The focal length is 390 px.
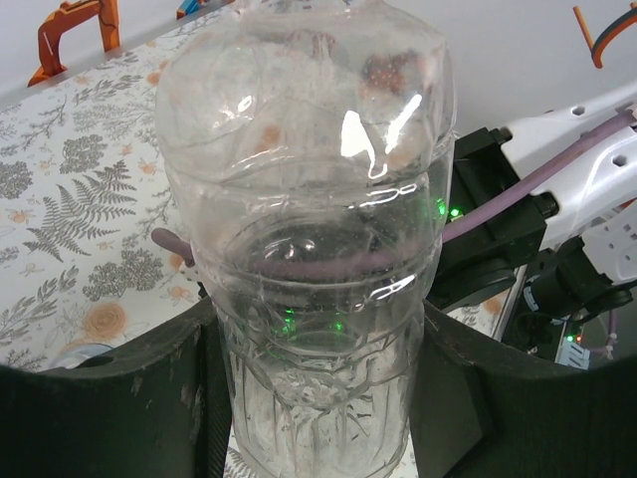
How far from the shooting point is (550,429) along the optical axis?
4.8 cm

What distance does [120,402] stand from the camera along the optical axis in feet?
0.186

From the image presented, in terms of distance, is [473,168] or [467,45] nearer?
[473,168]

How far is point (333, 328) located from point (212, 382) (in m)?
0.045

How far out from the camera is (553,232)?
20.0 centimetres

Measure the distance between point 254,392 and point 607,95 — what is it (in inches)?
8.95

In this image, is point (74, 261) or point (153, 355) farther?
point (74, 261)

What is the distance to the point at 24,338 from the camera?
0.385m

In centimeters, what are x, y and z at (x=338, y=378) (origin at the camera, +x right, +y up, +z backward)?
(0.5, -2.7, -7.5)

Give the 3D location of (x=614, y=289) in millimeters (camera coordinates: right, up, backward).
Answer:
(339, -56, -436)

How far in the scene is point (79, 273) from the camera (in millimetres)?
429

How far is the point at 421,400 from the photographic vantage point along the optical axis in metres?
0.099

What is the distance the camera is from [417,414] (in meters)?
0.104

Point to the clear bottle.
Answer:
(310, 250)

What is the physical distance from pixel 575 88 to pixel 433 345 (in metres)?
0.734

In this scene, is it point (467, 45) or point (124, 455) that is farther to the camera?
point (467, 45)

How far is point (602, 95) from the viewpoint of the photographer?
0.200 metres

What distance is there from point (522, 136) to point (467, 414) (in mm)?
182
